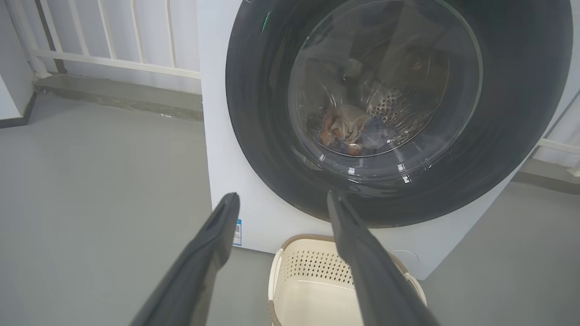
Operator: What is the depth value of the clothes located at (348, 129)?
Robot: ~19.7 inches
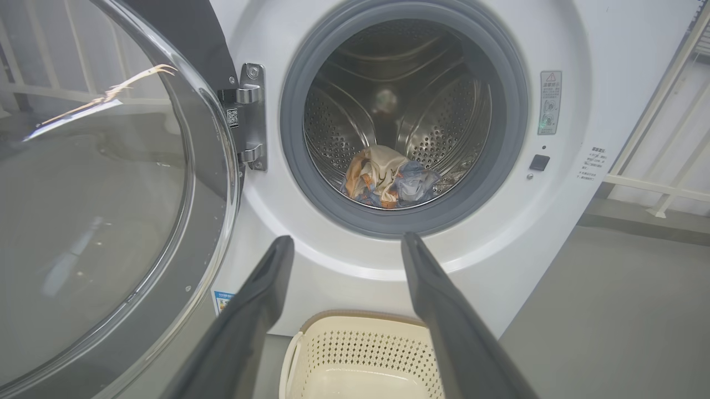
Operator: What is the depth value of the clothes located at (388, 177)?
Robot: ~20.0 inches
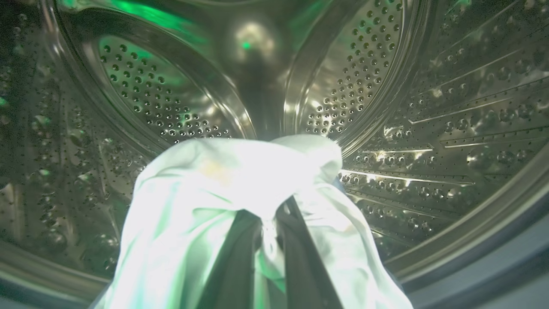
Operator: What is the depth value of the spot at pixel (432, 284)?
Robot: ~5.5 inches
